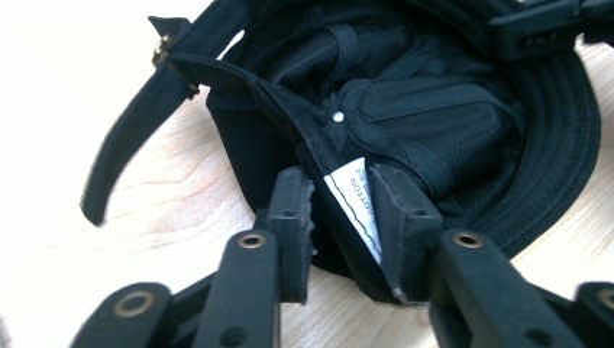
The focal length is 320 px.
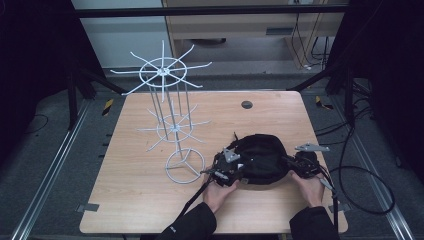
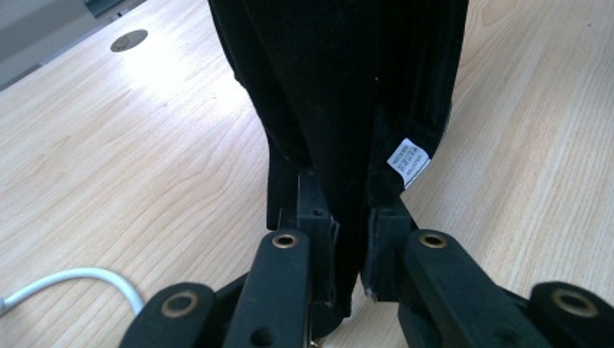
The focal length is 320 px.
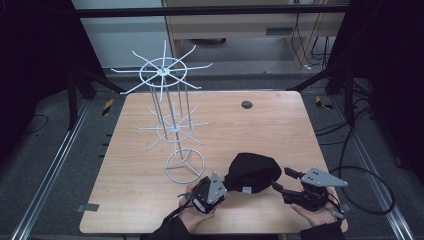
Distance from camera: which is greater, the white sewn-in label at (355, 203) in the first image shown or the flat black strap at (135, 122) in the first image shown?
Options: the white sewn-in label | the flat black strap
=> the flat black strap
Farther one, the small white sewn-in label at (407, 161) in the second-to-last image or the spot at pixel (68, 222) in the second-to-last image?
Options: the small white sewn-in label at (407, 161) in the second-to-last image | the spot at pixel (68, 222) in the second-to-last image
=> the spot at pixel (68, 222) in the second-to-last image
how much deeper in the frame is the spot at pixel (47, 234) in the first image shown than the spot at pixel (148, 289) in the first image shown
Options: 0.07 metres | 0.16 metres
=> 0.07 metres
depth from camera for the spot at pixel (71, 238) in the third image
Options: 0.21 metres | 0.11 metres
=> 0.21 metres
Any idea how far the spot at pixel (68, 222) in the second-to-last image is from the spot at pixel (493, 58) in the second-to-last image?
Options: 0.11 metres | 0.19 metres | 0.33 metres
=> 0.33 metres
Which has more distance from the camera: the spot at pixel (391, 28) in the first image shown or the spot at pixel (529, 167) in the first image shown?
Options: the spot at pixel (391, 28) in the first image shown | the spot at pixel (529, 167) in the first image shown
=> the spot at pixel (391, 28) in the first image shown
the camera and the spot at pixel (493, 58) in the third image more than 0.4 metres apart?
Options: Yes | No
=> No
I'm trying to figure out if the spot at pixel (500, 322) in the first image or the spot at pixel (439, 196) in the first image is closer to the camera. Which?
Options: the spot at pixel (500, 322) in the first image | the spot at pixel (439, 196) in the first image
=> the spot at pixel (500, 322) in the first image
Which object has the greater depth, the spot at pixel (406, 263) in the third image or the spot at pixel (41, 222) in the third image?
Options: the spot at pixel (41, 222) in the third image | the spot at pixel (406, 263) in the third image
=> the spot at pixel (41, 222) in the third image
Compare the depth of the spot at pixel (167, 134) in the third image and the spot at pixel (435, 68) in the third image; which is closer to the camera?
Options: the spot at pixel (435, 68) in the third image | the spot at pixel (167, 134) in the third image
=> the spot at pixel (435, 68) in the third image
